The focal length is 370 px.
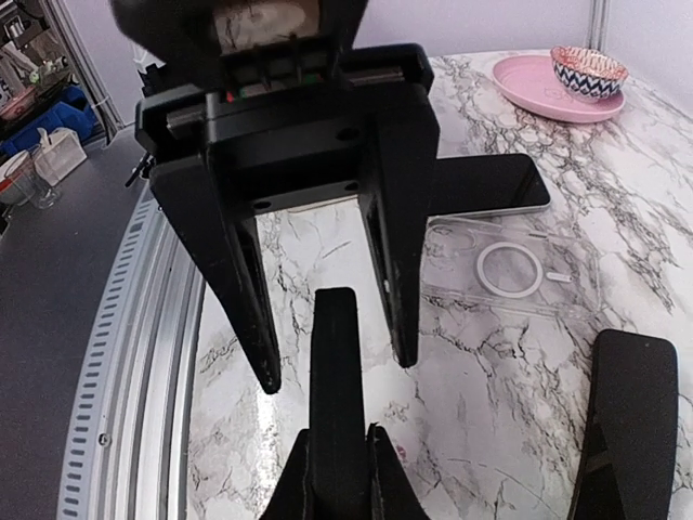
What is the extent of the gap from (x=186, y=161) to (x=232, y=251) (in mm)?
29

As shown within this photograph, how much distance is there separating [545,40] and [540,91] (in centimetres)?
28.1

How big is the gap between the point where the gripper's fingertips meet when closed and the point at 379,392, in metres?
0.15

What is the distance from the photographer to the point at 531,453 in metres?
0.18

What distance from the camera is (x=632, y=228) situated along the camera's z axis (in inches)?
10.77

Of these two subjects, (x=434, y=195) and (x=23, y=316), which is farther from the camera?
(x=23, y=316)

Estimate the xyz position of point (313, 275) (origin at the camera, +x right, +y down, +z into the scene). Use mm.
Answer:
(-20, 15, 307)

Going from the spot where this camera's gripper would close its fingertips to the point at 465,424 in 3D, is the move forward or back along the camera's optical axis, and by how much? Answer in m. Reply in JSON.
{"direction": "forward", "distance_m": 0.114}

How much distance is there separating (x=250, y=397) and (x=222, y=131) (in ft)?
0.66

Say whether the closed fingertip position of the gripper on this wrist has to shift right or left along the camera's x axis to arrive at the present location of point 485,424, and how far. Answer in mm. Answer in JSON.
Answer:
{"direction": "right", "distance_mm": 91}

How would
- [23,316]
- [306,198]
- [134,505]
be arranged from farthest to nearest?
1. [23,316]
2. [134,505]
3. [306,198]

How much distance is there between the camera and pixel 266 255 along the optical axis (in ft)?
1.09

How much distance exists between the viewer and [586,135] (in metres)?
0.37

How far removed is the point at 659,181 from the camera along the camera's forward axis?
0.30 m

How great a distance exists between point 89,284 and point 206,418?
238 mm

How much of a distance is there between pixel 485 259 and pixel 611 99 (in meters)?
0.34

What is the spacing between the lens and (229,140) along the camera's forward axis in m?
0.10

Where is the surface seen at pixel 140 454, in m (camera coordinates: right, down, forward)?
(-0.148, 0.148, 0.227)

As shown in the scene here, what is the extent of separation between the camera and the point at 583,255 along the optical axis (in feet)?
0.88

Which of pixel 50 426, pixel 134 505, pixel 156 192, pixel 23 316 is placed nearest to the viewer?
pixel 156 192

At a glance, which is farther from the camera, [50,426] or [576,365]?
[50,426]

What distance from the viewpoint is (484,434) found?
20.1 centimetres

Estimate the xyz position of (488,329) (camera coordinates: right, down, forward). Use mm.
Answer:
(107, 51, 247)

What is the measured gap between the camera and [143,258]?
14.41 inches

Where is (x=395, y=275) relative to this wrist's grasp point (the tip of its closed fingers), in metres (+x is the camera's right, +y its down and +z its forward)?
(0.016, -0.046, 0.017)

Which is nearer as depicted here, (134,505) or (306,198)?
(306,198)

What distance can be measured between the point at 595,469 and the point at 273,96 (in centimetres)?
25.1
